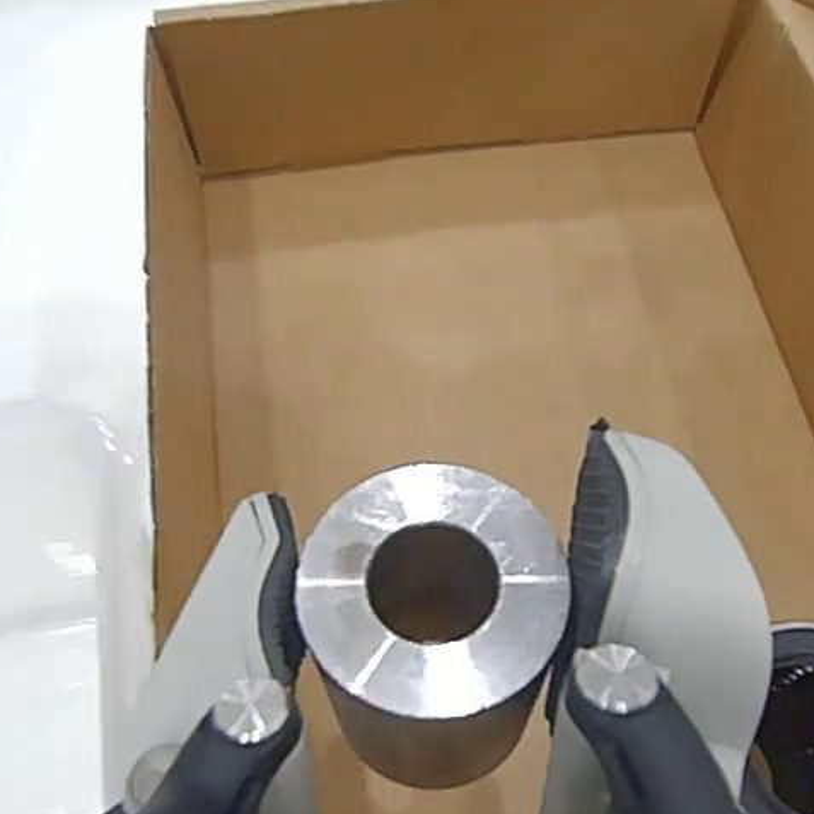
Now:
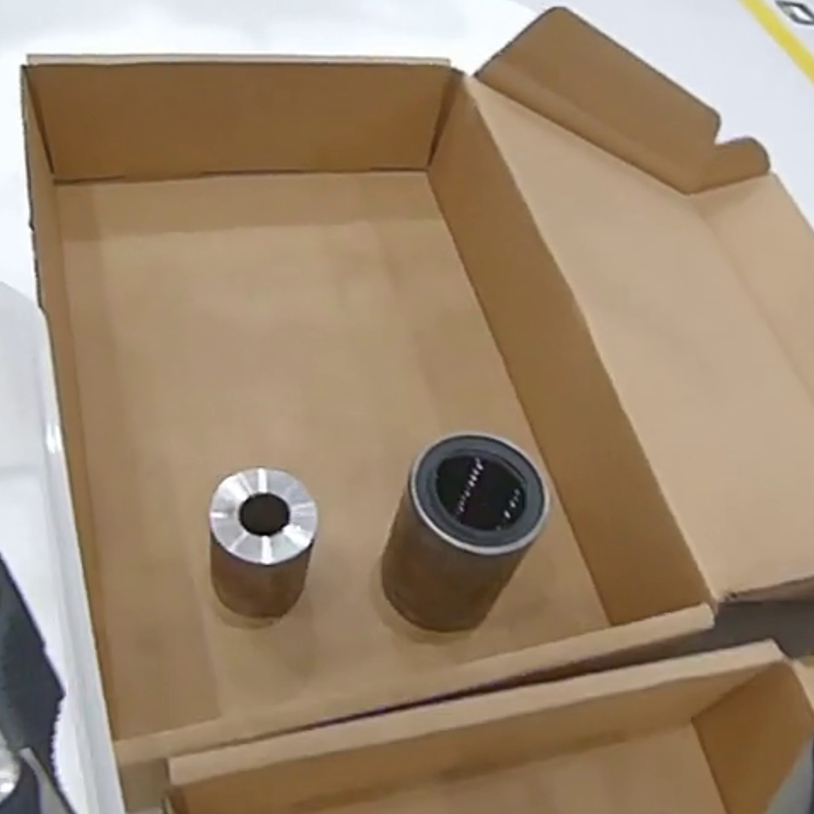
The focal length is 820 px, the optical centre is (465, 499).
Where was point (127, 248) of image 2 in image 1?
[289, 265]
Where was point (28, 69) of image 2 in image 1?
[158, 30]
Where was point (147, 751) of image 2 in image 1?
out of view
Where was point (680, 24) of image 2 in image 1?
out of view
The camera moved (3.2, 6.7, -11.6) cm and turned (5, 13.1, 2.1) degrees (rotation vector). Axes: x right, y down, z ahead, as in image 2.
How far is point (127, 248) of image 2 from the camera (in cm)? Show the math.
Match in image 1: (289, 265)
Lens distortion: small
With the camera's turn undone = (289, 265) rotated by (-5, -13.1, -2.1) degrees = (77, 336)
Parallax in y = 336 - 248 = 88 px
Pixels from centre = 336 - 499 = -163 px
Depth = (focal length * move down - pixels from centre * move ahead) / parallax = (820 * 6.7 - (-163) * (-11.6)) / 88 = (5494 - 1890.8) / 88 = 3603.2 / 88 = 40.9 cm
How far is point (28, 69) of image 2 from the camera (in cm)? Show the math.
Match in image 1: (158, 30)
Lens distortion: too large to triangulate
Estimated depth ~ 36.1 cm
